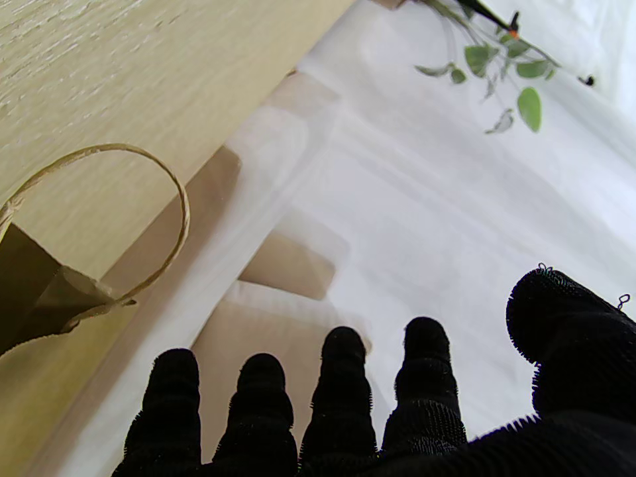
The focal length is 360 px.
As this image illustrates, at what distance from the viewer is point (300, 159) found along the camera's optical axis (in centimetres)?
65.2

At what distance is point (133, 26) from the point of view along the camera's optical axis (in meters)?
0.258

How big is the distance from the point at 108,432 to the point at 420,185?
61.9 centimetres

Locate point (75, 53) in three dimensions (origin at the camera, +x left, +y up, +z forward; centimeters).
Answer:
(14.7, 11.3, 22.9)

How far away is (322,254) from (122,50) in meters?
0.403

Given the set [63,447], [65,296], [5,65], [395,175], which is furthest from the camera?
[395,175]

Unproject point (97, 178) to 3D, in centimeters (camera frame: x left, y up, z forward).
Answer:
(19.7, 5.4, 34.0)

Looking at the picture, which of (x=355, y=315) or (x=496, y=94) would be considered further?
(x=496, y=94)

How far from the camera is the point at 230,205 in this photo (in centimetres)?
58.3

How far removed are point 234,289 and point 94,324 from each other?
31.8 cm

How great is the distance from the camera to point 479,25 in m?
0.909

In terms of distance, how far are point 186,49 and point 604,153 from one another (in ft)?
3.315

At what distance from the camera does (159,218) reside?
1.722 feet

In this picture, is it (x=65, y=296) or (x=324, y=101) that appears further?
(x=324, y=101)

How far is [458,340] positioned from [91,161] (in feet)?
1.912

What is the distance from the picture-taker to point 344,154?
684mm

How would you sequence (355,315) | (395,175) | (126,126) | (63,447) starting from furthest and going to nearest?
1. (395,175)
2. (355,315)
3. (63,447)
4. (126,126)

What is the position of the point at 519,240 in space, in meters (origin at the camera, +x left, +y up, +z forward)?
(-0.416, -0.003, 0.719)

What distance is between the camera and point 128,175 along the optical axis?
386mm

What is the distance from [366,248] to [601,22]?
1.564 meters

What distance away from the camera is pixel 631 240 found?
0.794 meters

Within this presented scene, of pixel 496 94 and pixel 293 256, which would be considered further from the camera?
pixel 496 94

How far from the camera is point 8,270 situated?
0.248 meters
